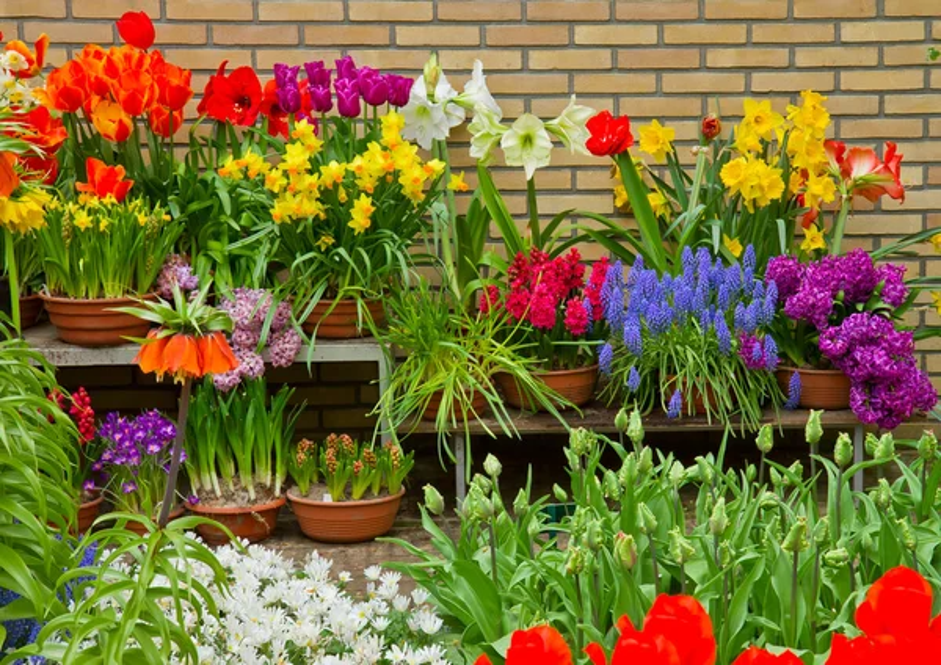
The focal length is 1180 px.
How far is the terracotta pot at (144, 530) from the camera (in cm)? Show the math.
Endpoints: (125, 528), (186, 509)
True size: about 18.7 cm
Size in pixels = sqrt((186 - 125)^2 + (528 - 509)^2) = 64 px
Distance = focal length * true size / size in pixels = 1180 * 18.7 / 64 = 344.8 cm
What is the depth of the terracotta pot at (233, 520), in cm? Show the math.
Endpoints: (188, 509), (285, 501)
True size: about 28.3 cm
Size in pixels = sqrt((285 - 188)^2 + (509 - 501)^2) = 97 px
Distance = focal length * true size / size in pixels = 1180 * 28.3 / 97 = 344.3 cm
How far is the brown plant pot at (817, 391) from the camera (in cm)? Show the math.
Endpoints: (778, 383), (850, 387)
True size: about 22.2 cm
Size in pixels = sqrt((850 - 778)^2 + (387 - 383)^2) = 72 px
Distance = focal length * true size / size in pixels = 1180 * 22.2 / 72 = 363.8 cm
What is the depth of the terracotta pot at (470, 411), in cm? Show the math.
Endpoints: (425, 408), (486, 409)
True size: about 18.3 cm
Size in pixels = sqrt((486 - 425)^2 + (409 - 408)^2) = 61 px
Distance = focal length * true size / size in pixels = 1180 * 18.3 / 61 = 354.0 cm
